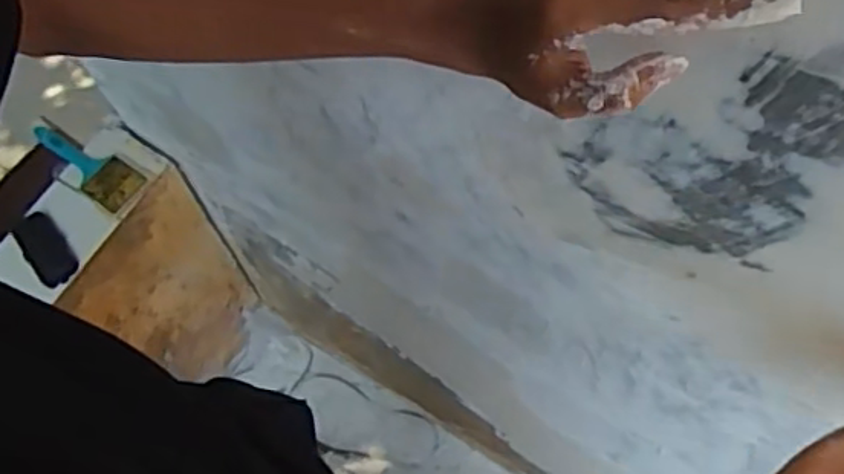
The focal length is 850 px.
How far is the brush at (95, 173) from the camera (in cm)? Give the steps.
Edge pixels: (33, 128), (137, 193)
Real span parallel to the image plane ≈ 17.3 cm
Apparent span = √((137 - 33)² + (193 - 128)²) = 123 px
Depth = focal length × real span / apparent span = 850 × 17.3 / 123 = 119.6 cm
